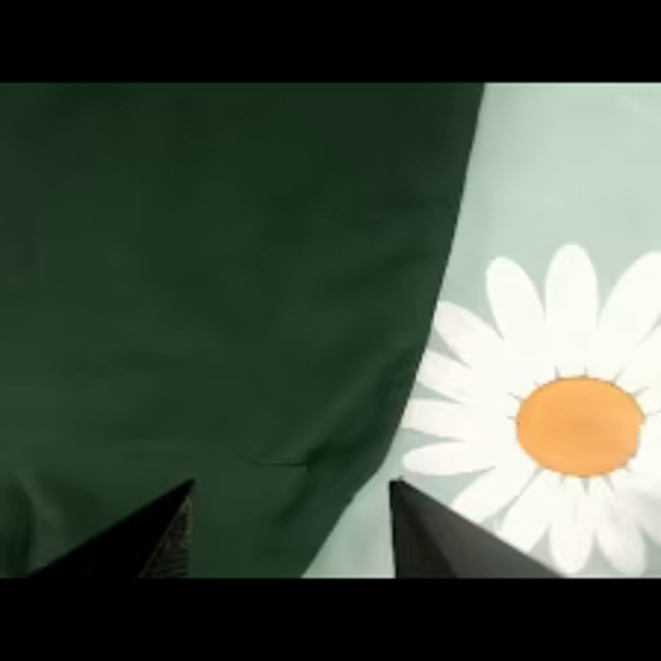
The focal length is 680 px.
### Say how far point <641, 373> is from point <42, 544>. Answer in m. Format: JSON
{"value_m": 0.279}

### Say how far point <246, 208> is from point <541, 210>. Answer in m. Format: JSON
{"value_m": 0.096}

### Say how far point <258, 317> is from point <275, 470>. Answer in m. Format: JSON
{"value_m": 0.067}

### i need the depth for point <275, 470>
Answer in m. Format: JSON
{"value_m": 0.278}

### In this photo, does point <541, 210> lie less than 0.3 m from the point the shot was taken from? Format: JSON
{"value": true}

### Could you estimate how far point <455, 157> is from the camera in m? Format: JSON
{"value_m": 0.204}

### Give me the difference in range between point <42, 544> and point <641, 373>, the first being farther. Answer in m. Format: JSON
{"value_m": 0.127}

### Can you tell how far point <258, 317> is from the camera in m? Format: JSON
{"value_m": 0.251}

